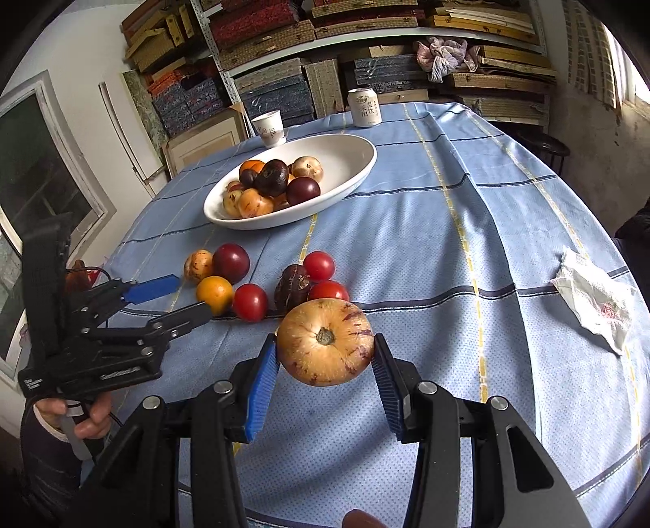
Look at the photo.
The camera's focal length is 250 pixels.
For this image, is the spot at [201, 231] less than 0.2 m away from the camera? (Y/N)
N.

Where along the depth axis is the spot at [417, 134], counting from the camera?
0.397 m.

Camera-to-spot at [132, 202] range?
1.134 m.

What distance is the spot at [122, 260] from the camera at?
0.384 m.

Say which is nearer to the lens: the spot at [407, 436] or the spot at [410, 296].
The spot at [407, 436].

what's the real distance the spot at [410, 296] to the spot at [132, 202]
1.635 m.

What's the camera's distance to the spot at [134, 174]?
1.114 m.

